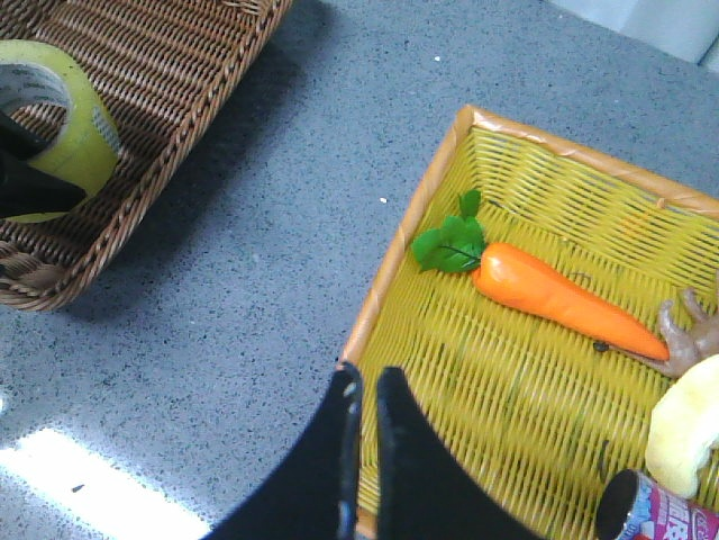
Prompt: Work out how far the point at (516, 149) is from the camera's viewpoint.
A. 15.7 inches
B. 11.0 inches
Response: A

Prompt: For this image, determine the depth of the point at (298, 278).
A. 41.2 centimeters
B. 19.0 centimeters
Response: A

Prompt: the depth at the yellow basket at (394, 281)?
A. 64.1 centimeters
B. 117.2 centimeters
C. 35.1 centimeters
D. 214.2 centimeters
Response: C

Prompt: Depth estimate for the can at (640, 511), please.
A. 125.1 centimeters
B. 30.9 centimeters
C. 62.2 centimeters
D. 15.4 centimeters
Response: B

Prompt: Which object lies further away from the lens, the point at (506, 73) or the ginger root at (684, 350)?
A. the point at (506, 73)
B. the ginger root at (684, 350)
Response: A

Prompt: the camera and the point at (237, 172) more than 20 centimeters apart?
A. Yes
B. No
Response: A

